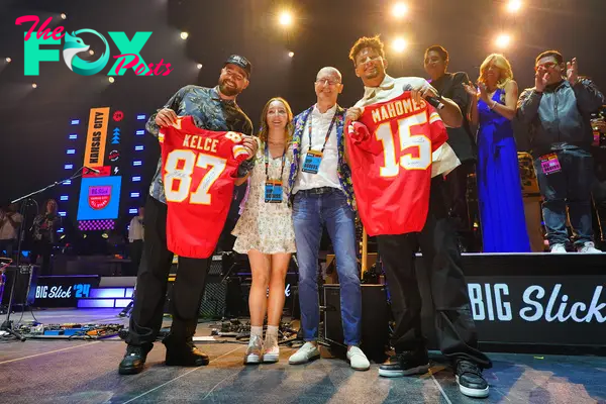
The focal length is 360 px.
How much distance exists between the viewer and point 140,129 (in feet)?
49.1

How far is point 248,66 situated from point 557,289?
108 inches

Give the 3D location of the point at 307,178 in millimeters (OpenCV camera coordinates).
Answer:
(32, -167, 2504)

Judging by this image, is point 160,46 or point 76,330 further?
point 160,46

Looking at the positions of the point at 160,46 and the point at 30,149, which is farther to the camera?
the point at 30,149

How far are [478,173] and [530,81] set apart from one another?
17.2ft

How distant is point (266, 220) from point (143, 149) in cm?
1428

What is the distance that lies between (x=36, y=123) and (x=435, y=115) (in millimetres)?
16175

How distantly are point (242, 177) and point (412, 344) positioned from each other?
1544 mm

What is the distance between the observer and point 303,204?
2.49 m

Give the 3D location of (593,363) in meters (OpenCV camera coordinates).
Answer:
(1.79, 0.99, 2.19)

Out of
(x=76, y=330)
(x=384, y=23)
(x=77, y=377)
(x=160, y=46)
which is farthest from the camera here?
(x=160, y=46)

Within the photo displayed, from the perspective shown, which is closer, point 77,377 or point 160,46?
point 77,377

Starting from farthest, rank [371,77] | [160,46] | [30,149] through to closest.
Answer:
[30,149]
[160,46]
[371,77]

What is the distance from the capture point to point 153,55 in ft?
38.7

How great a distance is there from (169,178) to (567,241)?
349cm

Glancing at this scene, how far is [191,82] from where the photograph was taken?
11656 millimetres

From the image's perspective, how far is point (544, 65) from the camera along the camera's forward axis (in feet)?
11.3

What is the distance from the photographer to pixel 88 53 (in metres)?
11.7

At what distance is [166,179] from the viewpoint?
234cm

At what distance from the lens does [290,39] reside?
8.27m

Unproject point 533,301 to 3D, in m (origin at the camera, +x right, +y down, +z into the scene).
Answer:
(1.63, 0.70, 2.52)

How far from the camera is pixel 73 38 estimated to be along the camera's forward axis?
36.2ft
